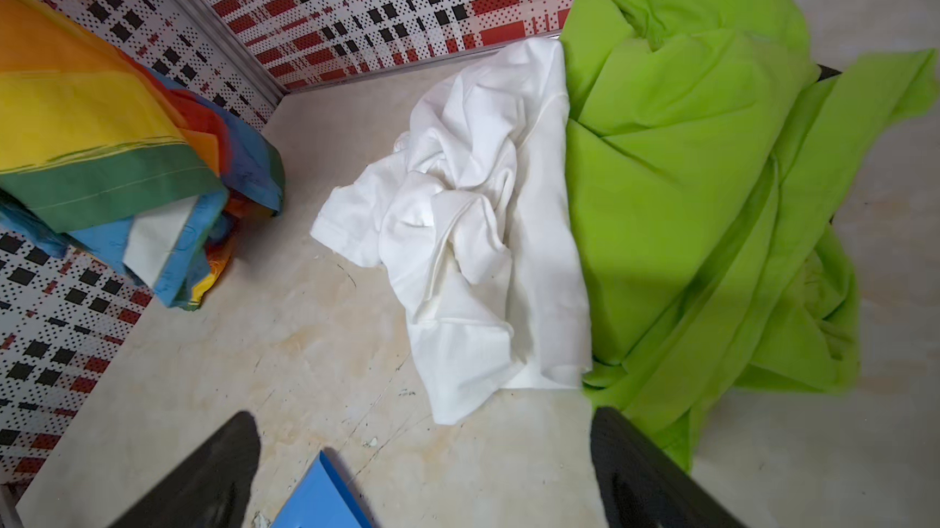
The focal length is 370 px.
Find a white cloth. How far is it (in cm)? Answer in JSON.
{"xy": [452, 211], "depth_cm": 24.6}
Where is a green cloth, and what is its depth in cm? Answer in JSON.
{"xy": [717, 148], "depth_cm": 18.3}
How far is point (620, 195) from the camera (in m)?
0.209
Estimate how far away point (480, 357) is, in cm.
24.1
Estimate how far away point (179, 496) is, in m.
0.071
